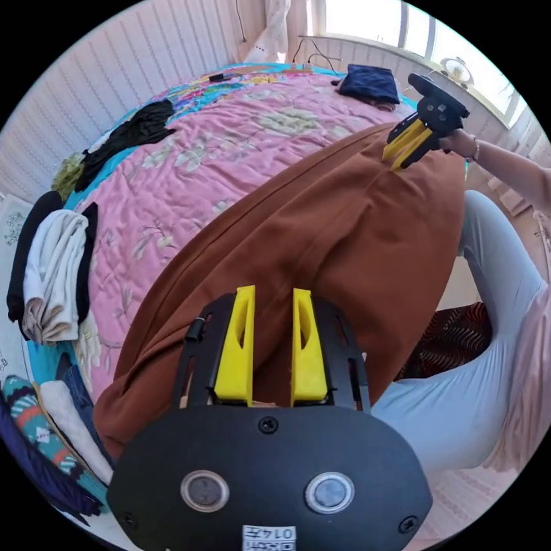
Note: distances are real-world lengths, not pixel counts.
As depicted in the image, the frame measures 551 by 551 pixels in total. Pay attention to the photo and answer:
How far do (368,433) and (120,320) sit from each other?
0.35 meters

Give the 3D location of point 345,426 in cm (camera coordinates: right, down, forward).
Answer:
(2.3, 4.9, 4.1)

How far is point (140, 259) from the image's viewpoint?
0.25 m

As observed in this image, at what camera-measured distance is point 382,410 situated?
0.18m

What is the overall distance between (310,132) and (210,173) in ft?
0.88

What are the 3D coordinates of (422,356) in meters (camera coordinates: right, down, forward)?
(0.427, 0.225, 0.366)

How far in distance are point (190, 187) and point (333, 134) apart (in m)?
0.35

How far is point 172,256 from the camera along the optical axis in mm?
248

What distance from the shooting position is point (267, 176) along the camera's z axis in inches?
11.91

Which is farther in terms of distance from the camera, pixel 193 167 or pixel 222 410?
pixel 193 167

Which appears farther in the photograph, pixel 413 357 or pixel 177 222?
pixel 413 357

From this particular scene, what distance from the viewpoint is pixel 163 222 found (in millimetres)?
277

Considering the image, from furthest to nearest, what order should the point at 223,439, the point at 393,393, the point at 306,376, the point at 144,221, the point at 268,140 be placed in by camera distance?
the point at 268,140, the point at 144,221, the point at 393,393, the point at 306,376, the point at 223,439

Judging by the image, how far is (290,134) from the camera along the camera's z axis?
1.178 feet

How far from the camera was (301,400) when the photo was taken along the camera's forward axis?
5.8cm

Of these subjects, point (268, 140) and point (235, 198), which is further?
point (268, 140)

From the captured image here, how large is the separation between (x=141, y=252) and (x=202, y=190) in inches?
6.26

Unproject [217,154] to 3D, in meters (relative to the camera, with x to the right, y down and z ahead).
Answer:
(-0.134, -0.281, 0.342)

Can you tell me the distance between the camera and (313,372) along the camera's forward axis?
0.07 metres

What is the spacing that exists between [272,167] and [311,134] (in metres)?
0.17

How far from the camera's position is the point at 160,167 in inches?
13.54

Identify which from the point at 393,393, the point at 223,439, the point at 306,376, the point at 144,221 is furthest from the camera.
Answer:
the point at 144,221

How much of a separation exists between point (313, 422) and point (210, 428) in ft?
0.11
